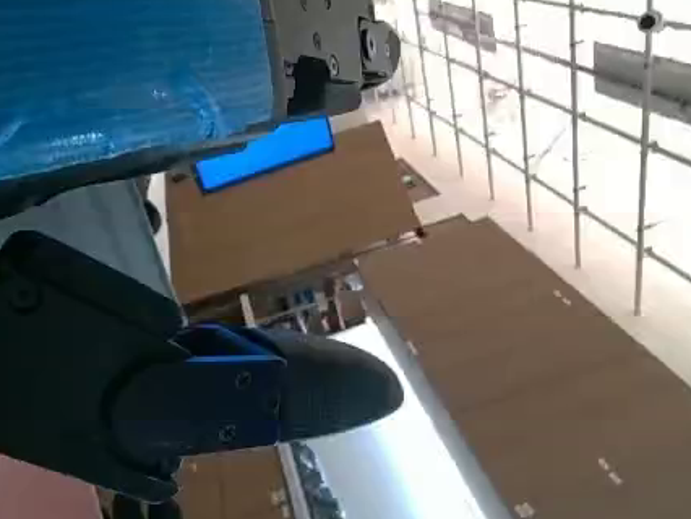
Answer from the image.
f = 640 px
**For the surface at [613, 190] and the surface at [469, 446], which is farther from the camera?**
the surface at [613, 190]

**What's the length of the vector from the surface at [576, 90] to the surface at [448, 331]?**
170 centimetres

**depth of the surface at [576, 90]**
388 centimetres

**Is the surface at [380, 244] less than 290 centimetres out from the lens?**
no

